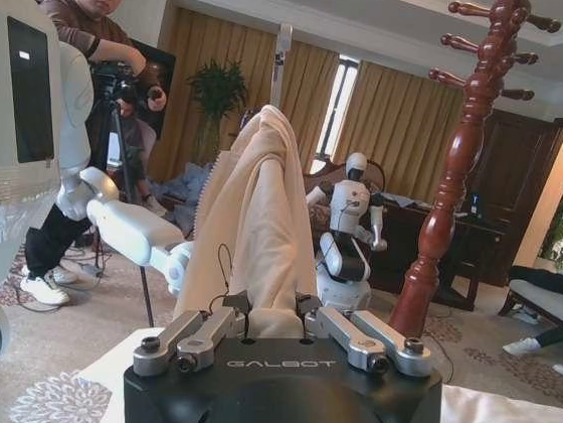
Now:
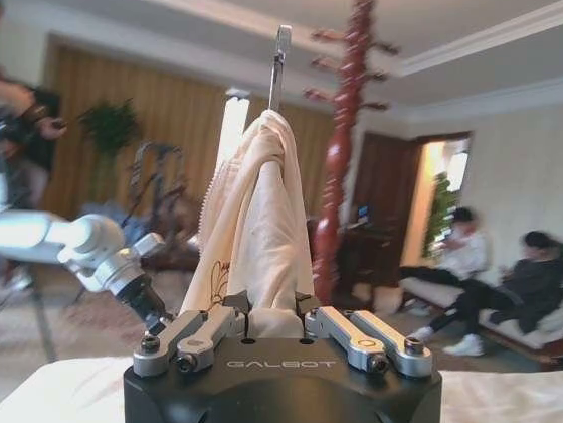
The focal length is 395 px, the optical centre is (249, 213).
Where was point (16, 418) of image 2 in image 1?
[117, 372]
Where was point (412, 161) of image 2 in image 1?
[546, 147]
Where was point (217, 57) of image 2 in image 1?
[332, 21]
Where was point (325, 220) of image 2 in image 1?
[434, 219]
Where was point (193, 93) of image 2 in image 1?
[302, 58]
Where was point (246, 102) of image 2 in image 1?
[357, 69]
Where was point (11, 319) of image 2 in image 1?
[117, 265]
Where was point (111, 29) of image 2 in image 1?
out of view
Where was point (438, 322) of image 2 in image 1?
[552, 336]
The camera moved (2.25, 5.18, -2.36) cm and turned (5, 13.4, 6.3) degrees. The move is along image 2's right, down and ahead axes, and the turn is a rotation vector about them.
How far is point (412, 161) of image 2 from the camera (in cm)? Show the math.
Same point in image 1: (546, 147)
Lens distortion: small
Without the rotation = (546, 147) rotated by (-5, -13.4, -6.3) degrees = (413, 165)
Disparity in y = 165 - 161 = 4 px, too small to triangulate
Depth ~ 529.8 cm
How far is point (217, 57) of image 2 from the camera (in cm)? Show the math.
Same point in image 1: (332, 21)
Lens distortion: small
Without the rotation = (332, 21) rotated by (-5, -13.4, -6.3) degrees = (219, 62)
Disparity in y = 62 - 57 = 5 px, too small to triangulate
Depth ~ 454.3 cm
